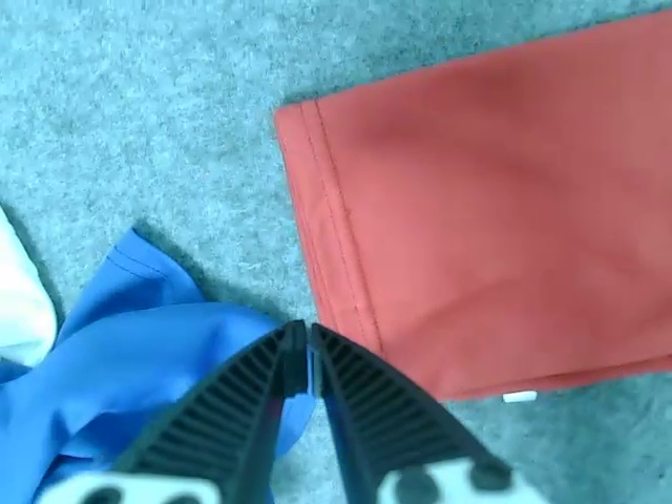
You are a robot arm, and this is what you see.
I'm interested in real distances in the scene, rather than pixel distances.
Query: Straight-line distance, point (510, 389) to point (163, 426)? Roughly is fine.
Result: 17 centimetres
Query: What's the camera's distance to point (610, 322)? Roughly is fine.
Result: 21 centimetres
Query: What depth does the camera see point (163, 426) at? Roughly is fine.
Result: 9 centimetres
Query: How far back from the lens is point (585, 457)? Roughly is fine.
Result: 23 centimetres
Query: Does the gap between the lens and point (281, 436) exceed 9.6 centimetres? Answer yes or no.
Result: yes
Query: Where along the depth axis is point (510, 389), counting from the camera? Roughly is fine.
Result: 22 centimetres
